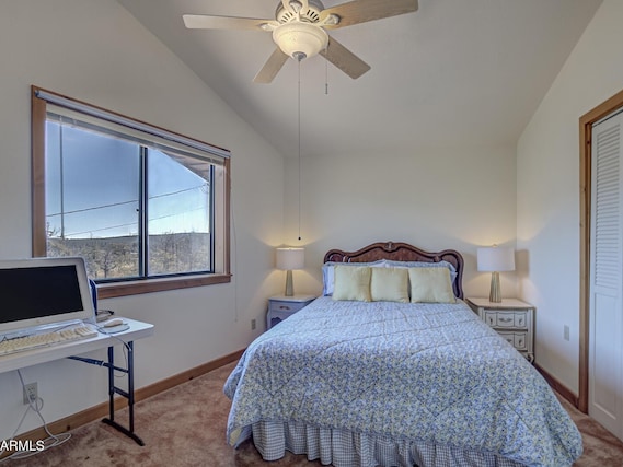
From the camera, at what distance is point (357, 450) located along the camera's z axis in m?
1.88

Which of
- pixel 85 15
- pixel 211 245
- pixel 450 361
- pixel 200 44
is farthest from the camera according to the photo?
pixel 211 245

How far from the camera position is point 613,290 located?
2227mm

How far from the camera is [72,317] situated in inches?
80.4

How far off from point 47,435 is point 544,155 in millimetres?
4419

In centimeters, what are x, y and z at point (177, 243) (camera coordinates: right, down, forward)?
(-126, 9, 324)

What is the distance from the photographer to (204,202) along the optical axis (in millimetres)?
3517

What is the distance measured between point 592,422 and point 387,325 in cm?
156

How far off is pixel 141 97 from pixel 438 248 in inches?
134

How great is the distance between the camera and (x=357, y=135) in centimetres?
395

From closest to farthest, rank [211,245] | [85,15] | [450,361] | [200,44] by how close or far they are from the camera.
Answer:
[450,361]
[85,15]
[200,44]
[211,245]

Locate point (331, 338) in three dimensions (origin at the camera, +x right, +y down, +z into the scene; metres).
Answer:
(0.12, 0.65, 2.12)

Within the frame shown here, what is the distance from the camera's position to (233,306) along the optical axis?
12.0 feet

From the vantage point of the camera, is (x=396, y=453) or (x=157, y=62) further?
(x=157, y=62)

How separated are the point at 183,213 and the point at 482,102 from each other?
3063mm

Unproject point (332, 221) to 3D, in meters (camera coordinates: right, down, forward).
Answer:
(0.27, -0.16, 4.43)

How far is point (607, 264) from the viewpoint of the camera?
7.53ft

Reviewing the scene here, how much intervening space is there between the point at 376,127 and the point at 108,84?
2.53 meters

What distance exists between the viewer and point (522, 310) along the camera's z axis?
131 inches

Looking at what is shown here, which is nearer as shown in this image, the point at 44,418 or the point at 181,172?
the point at 44,418

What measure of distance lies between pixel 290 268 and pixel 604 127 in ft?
10.2

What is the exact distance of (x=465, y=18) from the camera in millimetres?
2406

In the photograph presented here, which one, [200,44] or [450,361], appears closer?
[450,361]
